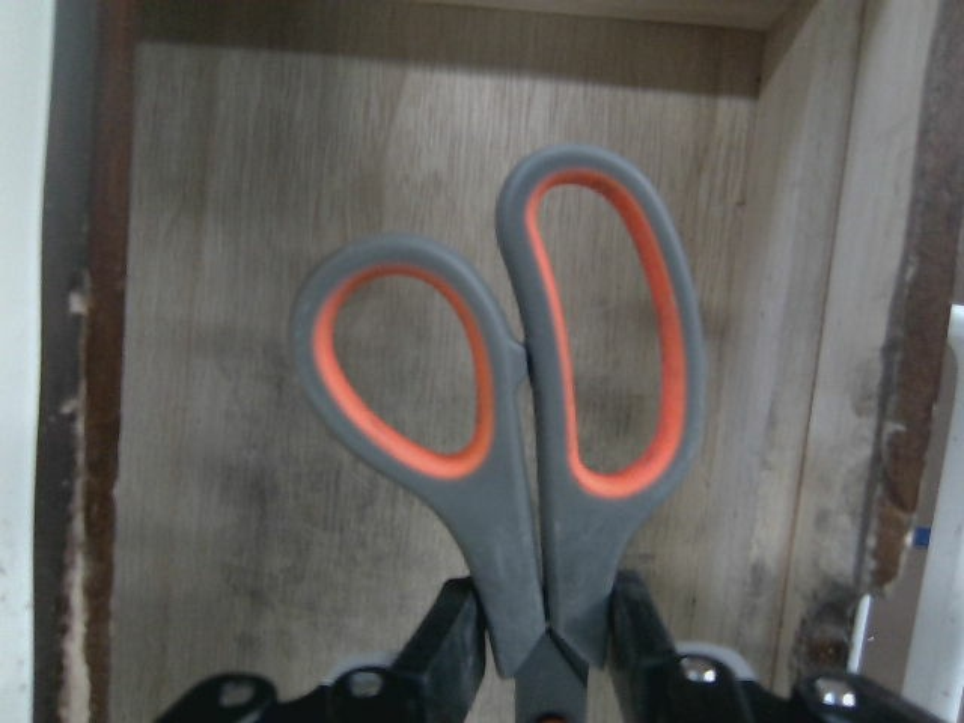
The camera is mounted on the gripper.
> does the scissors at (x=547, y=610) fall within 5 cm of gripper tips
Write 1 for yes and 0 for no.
1
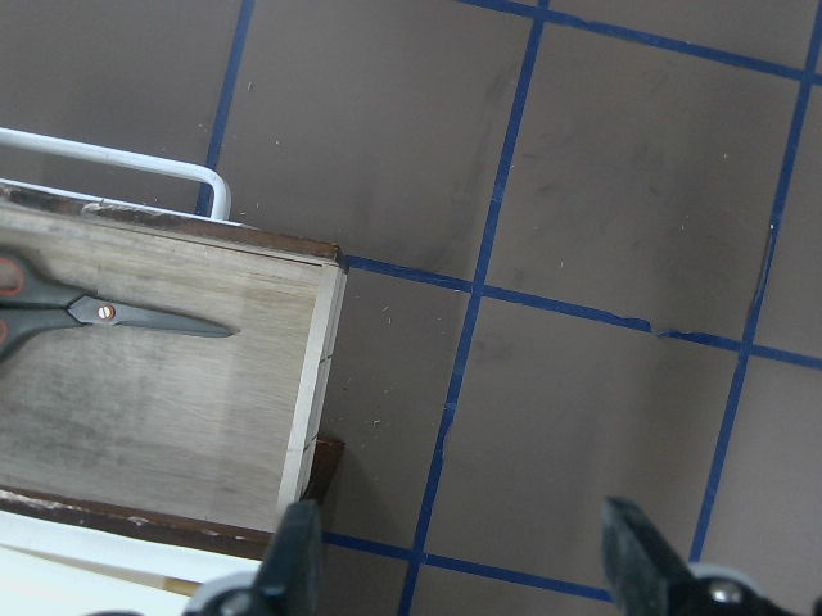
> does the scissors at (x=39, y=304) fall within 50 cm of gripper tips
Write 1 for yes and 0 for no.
1
